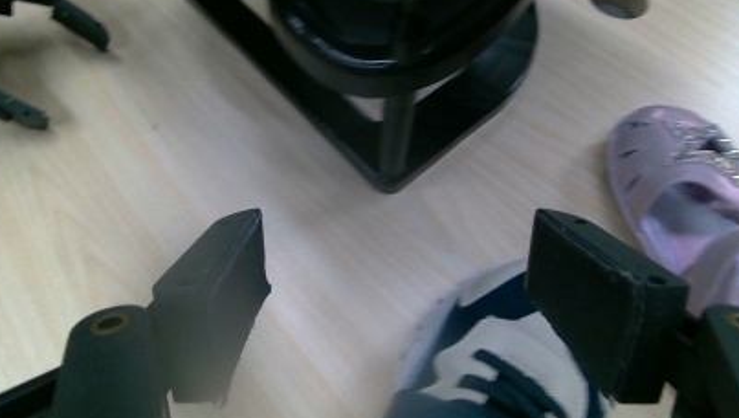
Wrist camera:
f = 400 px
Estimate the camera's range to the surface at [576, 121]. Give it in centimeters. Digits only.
28.3
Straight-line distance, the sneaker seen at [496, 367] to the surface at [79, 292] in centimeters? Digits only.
23.0
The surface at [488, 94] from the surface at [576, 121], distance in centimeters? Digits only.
6.6
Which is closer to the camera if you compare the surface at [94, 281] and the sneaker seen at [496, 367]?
sneaker seen at [496, 367]
